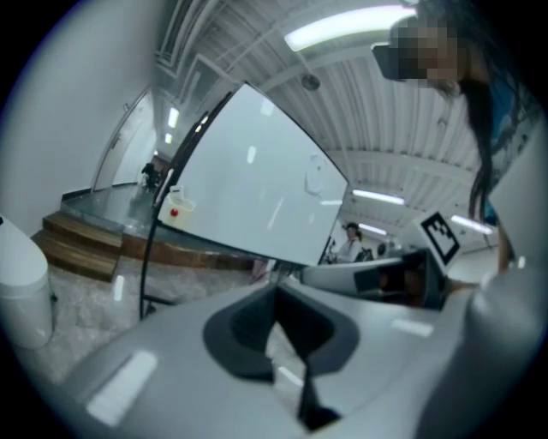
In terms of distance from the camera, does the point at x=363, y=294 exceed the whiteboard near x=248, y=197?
No
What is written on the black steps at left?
The steps are brown, with no visible writing.
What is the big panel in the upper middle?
It is a whiteboard with a dark frame.
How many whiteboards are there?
There is one whiteboard.
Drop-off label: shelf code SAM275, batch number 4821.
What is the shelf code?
The shelf code is SAM275.
